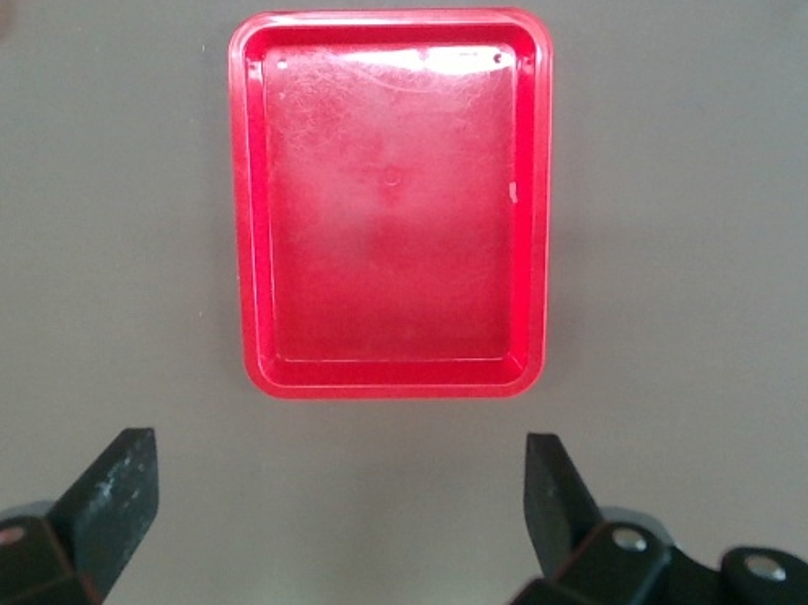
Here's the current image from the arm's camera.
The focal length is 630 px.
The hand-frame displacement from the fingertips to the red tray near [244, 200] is 10.8 cm to the left, 3.2 cm up and 37.4 cm forward.
